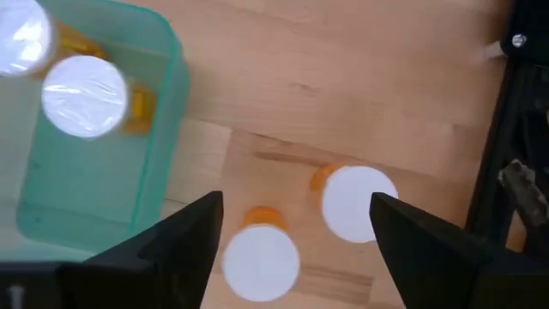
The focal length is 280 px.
| fingertip move to the white cap seen at (x=262, y=256) (L/R, U/D, F/B) | 1.7cm to the left, 5.6cm down, 3.3cm forward |
| gripper tip distance to the teal-green plastic bin seen at (x=82, y=187) | 19.7cm |
